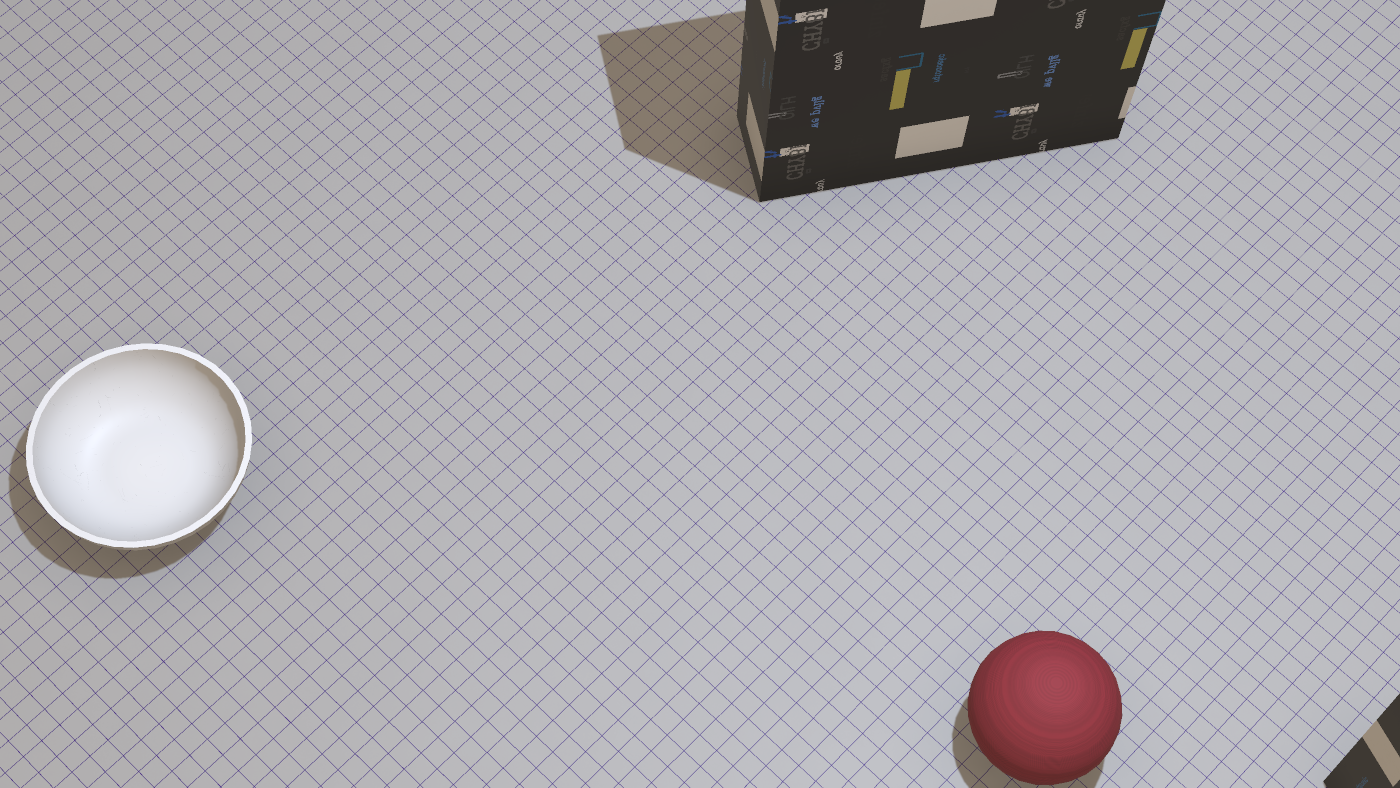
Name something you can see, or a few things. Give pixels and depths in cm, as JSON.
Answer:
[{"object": "bowl", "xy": [139, 446], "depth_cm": 119.6}]

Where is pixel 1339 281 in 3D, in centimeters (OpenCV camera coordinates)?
(31.8, -5.6, 125.8)

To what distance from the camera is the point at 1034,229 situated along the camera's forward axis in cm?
126.5

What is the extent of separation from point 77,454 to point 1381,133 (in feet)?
2.196

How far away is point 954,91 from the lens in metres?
1.210

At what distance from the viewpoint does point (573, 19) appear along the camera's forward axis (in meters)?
1.310

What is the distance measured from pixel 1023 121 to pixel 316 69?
0.359 m

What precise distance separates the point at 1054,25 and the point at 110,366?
470 millimetres

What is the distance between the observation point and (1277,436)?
48.04 inches

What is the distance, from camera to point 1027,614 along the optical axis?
1.177 meters

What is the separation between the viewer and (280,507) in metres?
1.189

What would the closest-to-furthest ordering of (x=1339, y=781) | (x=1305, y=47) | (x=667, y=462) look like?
(x=1339, y=781) → (x=667, y=462) → (x=1305, y=47)

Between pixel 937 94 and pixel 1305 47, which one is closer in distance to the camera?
pixel 937 94

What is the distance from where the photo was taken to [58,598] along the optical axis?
1166mm

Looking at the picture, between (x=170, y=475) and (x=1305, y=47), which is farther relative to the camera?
(x=1305, y=47)

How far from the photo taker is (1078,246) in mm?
1262

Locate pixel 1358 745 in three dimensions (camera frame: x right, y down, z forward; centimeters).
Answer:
(28.4, 15.2, 109.4)

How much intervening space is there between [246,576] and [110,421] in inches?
4.04
